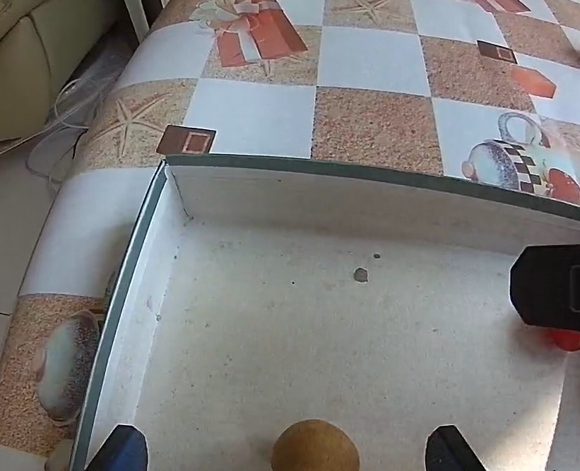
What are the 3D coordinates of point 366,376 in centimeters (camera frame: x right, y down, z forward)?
(2.6, 4.7, 14.2)

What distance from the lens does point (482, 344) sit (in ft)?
0.478

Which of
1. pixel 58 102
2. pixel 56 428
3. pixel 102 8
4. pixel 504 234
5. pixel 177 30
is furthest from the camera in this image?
pixel 58 102

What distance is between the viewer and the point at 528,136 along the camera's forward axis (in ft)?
0.677

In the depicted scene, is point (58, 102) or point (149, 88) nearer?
point (149, 88)

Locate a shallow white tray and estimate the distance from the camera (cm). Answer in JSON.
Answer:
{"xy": [169, 284], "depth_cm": 16.5}

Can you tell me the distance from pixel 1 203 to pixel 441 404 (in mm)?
1155

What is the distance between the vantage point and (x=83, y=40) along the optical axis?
88.6 centimetres

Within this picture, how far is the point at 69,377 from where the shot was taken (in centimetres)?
14.6

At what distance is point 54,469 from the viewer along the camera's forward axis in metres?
0.127

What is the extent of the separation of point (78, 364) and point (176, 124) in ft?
0.408

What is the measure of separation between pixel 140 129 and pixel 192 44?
77 mm

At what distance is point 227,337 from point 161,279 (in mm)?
34

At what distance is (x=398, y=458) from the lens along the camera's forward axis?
0.126m

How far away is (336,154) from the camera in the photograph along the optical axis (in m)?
0.201

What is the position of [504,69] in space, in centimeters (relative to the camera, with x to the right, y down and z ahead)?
(13.2, -11.0, 23.8)

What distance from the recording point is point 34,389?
14.2cm

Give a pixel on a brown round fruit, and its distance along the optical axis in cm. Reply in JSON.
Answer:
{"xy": [315, 459], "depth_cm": 10.8}

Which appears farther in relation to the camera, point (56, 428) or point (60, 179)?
point (60, 179)
